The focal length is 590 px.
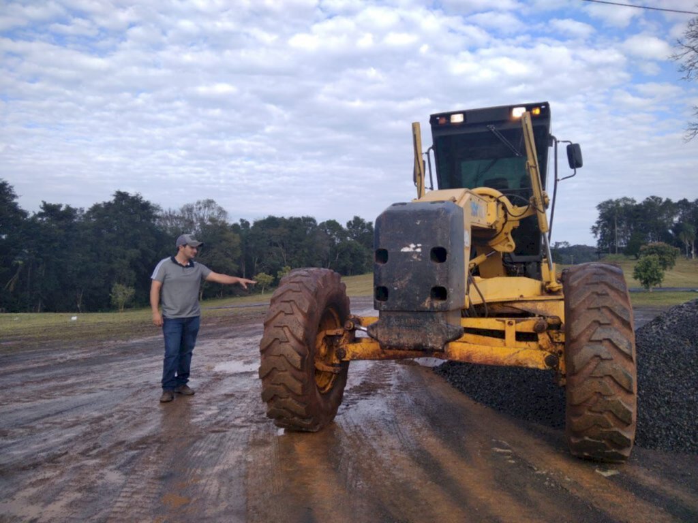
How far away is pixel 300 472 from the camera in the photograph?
13.8ft

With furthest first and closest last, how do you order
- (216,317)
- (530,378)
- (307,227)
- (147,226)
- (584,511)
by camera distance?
1. (307,227)
2. (147,226)
3. (216,317)
4. (530,378)
5. (584,511)

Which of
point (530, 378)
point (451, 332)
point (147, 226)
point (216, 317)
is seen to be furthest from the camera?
point (147, 226)

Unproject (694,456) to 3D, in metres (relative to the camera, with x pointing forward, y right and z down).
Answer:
(4.54, 2.66, 1.50)

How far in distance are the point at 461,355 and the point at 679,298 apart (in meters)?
23.2

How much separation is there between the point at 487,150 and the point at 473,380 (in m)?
2.96

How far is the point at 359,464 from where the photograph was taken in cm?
440

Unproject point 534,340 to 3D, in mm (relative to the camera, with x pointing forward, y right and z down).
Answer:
(5219, 1641, 698)

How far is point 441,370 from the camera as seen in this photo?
27.4 ft

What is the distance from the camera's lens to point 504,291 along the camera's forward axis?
231 inches

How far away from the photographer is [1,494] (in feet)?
12.5

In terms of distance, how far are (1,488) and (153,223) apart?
177 ft

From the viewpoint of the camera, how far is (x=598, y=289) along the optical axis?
440cm

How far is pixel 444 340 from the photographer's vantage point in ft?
14.3

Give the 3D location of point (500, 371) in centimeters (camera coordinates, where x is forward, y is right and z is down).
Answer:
(729, 188, 136)

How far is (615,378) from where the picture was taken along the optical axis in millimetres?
4129

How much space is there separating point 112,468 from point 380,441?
2.10 m

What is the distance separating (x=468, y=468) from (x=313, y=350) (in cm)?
159

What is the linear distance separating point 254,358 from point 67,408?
4055 millimetres

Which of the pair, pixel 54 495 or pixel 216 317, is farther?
pixel 216 317

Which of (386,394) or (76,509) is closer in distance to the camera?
(76,509)

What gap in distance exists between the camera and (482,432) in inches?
206

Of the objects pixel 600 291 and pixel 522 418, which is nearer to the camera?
pixel 600 291
